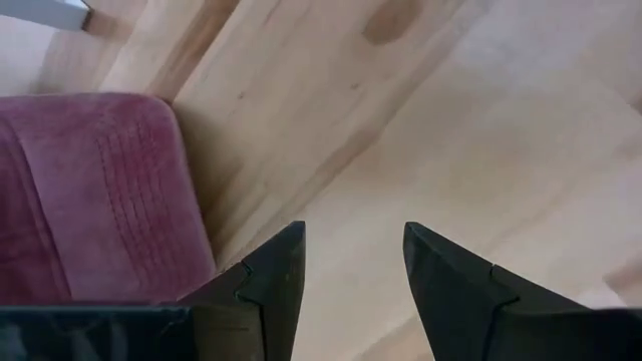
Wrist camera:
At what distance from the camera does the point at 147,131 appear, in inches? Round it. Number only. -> 7
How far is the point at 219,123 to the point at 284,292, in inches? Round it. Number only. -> 5
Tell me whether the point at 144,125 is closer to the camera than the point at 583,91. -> No
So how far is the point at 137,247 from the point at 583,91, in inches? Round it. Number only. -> 9
